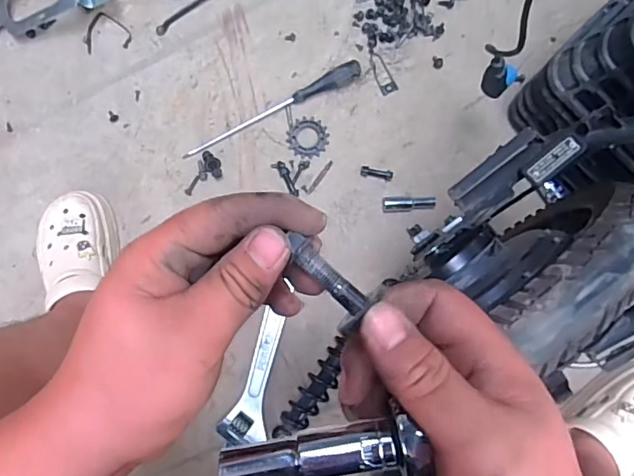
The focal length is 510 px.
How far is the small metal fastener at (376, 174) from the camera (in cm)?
80.0
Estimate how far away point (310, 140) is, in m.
0.81
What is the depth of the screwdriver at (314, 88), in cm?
81.0
